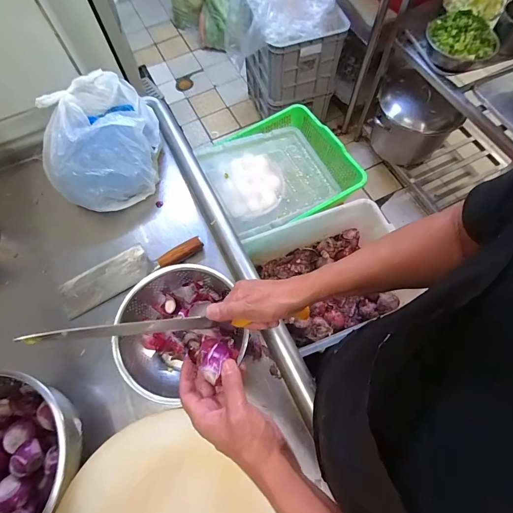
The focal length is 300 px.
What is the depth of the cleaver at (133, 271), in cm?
63.9
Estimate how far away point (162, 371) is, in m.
0.520
